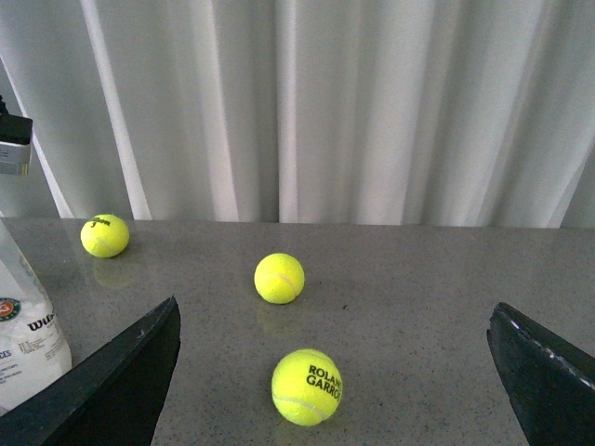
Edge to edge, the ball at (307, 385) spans 2.6 inches.
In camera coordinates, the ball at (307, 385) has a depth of 13.1 inches.
